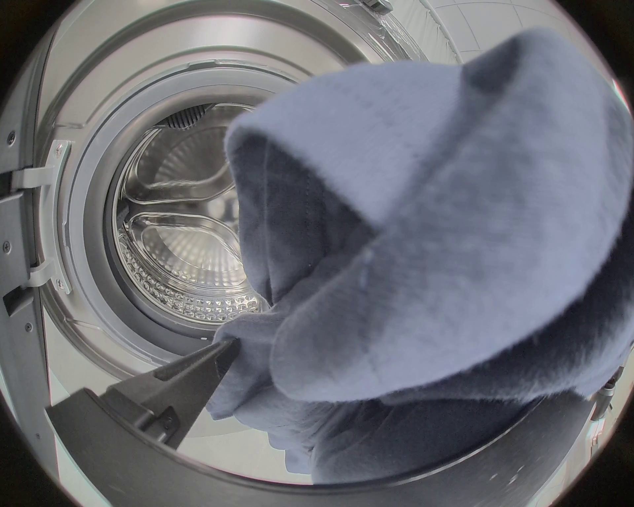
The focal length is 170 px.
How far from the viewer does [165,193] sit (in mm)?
287

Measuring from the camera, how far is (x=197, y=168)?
0.990 feet

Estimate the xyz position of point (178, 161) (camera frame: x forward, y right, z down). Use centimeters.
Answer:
(27.6, -28.9, -19.3)

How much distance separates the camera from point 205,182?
0.320 metres

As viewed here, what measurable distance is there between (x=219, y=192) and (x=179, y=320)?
27.2 cm

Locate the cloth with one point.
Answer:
(430, 250)

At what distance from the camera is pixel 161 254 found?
32.3 centimetres

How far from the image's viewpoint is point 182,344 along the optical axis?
0.166 metres

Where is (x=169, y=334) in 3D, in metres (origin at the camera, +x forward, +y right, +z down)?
(0.162, -0.184, 0.104)

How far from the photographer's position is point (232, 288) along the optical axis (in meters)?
0.442

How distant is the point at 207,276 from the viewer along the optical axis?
40.4cm

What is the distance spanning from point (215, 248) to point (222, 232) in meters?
0.045

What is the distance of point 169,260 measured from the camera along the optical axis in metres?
0.335
